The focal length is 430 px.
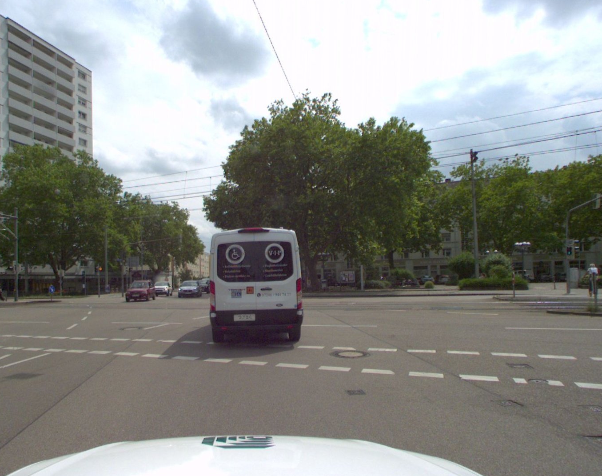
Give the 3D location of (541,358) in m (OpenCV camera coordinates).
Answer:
(3.82, 1.97, 7.66)

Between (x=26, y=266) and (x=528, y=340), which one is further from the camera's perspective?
(x=26, y=266)

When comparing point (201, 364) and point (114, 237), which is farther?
point (114, 237)

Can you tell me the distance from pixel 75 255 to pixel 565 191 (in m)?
74.8

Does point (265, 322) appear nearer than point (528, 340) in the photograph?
Yes

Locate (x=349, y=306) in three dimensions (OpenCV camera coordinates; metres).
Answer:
(1.95, 3.02, 19.53)

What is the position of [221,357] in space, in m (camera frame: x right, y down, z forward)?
(-1.52, 2.21, 7.78)

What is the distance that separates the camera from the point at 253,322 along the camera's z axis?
8554mm

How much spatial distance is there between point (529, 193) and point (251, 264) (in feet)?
193

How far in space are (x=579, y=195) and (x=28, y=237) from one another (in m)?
71.3

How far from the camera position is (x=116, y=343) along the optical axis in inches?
373

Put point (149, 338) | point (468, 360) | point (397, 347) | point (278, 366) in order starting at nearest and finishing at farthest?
point (278, 366), point (468, 360), point (397, 347), point (149, 338)

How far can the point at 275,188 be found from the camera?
48229 mm

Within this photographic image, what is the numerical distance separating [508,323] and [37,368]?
445 inches

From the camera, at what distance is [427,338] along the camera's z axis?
32.1 ft

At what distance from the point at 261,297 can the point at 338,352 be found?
5.90 feet

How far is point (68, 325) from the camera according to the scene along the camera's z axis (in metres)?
14.1

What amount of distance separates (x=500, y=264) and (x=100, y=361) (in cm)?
4271

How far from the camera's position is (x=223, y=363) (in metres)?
7.22

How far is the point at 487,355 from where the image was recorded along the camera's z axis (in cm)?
793

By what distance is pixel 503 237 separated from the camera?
6448 centimetres

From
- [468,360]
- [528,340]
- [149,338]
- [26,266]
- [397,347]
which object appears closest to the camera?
[468,360]

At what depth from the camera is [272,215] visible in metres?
38.5
